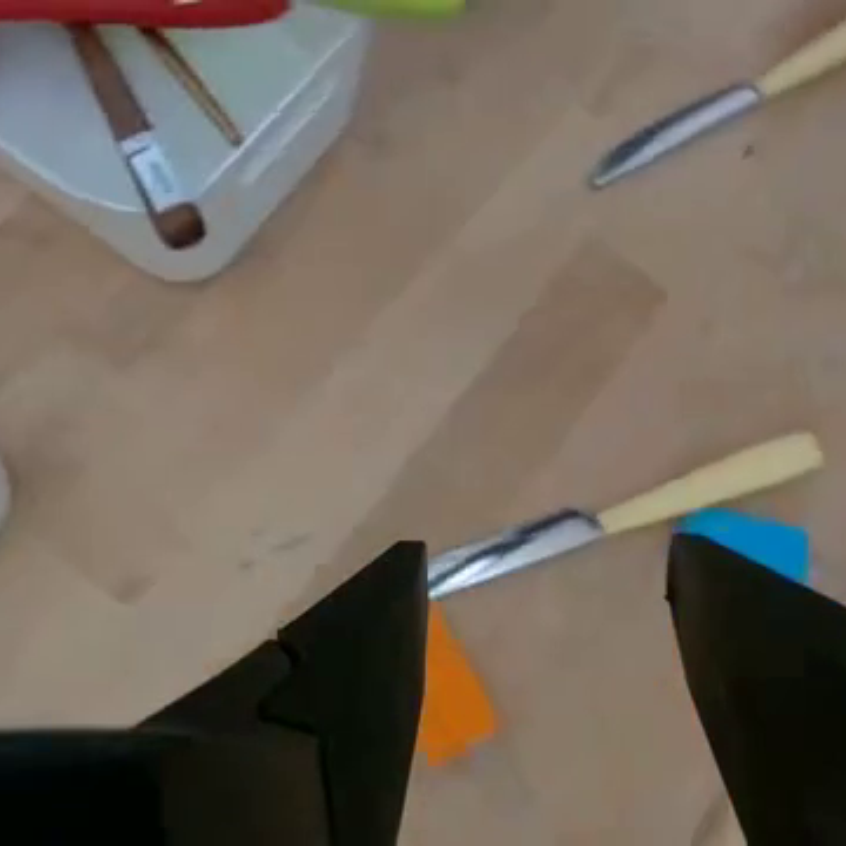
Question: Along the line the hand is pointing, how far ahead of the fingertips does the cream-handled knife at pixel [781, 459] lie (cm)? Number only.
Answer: 22.0

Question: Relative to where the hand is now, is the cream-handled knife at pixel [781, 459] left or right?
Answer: right

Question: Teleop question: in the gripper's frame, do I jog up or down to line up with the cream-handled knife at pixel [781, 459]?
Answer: down

